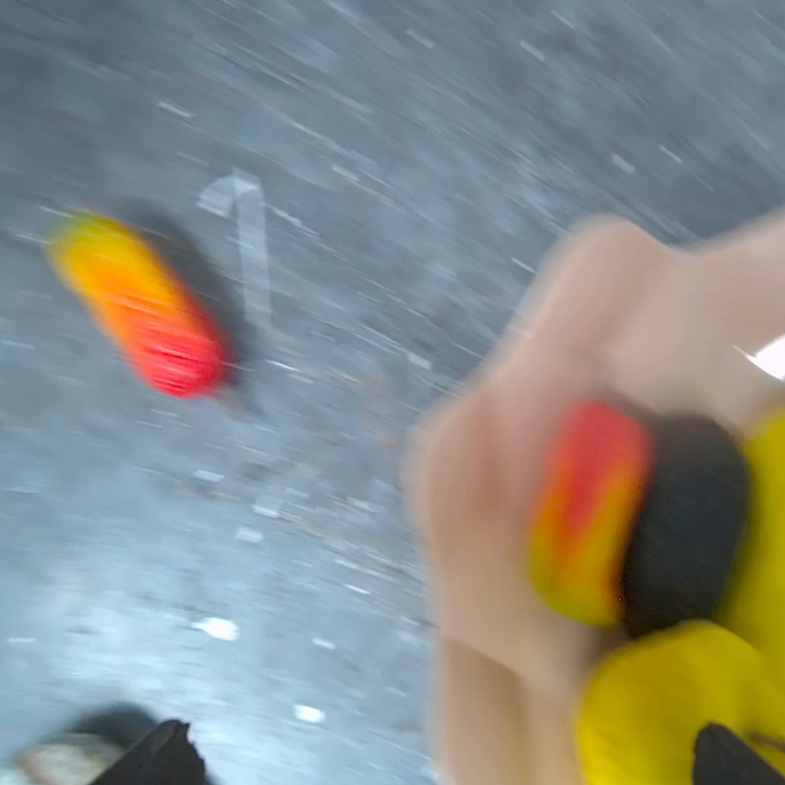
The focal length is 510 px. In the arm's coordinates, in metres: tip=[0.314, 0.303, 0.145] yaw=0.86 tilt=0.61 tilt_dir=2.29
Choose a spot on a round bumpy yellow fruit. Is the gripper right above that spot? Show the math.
Round bumpy yellow fruit: pixel (682, 680)
Where the gripper would land: (419, 616)
Error right in the picture: about 0.085 m
Error up in the picture: about -0.011 m
Picture right, in the arm's axes = (cos(yaw), sin(yaw)) = (cos(0.86), sin(0.86)) = (0.652, 0.758)
Picture up, in the arm's axes = (-sin(yaw), cos(yaw)) = (-0.758, 0.652)
Move = error right * picture right + error up * picture up = 0.085 * (0.652, 0.758) + (-0.011) * (-0.758, 0.652) = (0.064, 0.057) m
New position = tip + move = (0.314, 0.303) + (0.064, 0.057) = (0.378, 0.360) m
Distance to move = sqrt(0.064^2 + 0.057^2) = 0.086 m
Lined up (within 0.02 m)? 0.086 >= 0.02, so no
